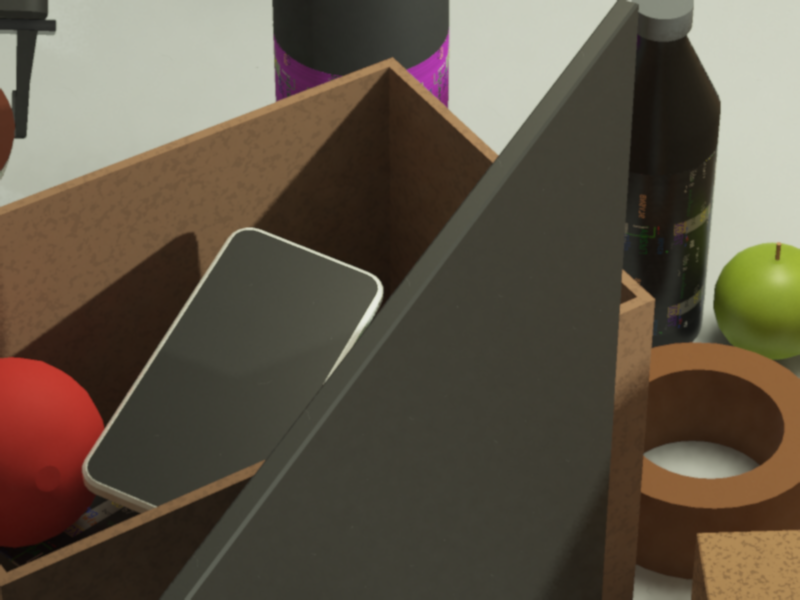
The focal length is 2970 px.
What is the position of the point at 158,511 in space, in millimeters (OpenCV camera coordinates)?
(-92, 80, 1126)

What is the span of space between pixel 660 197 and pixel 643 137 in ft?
0.121

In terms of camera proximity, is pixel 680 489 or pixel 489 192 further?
pixel 680 489

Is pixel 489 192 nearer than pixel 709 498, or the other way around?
pixel 489 192

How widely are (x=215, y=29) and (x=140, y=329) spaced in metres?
0.428

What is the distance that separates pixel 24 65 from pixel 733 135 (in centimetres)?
41.0

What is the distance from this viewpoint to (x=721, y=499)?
1375 mm

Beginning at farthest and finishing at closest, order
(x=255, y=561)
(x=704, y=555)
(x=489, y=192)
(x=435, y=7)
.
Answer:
1. (x=435, y=7)
2. (x=704, y=555)
3. (x=489, y=192)
4. (x=255, y=561)

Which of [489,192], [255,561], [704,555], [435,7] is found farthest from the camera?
[435,7]

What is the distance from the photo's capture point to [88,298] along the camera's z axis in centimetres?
131.9

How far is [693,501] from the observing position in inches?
54.10

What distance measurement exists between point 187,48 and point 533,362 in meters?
0.698

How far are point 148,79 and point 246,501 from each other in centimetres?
86.1

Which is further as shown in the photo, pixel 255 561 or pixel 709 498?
pixel 709 498

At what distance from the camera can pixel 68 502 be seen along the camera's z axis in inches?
49.02

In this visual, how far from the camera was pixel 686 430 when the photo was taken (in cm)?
146.9

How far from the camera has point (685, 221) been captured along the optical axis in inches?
57.76

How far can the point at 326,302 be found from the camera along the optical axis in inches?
50.76

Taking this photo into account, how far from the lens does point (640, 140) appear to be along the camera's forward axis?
4.695ft

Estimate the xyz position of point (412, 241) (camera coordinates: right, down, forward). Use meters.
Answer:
(0.006, -0.027, 1.387)

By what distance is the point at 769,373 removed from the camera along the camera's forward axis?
4.727ft

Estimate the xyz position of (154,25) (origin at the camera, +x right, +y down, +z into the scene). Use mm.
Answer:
(-144, -161, 1743)

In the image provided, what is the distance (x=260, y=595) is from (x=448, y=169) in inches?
18.38
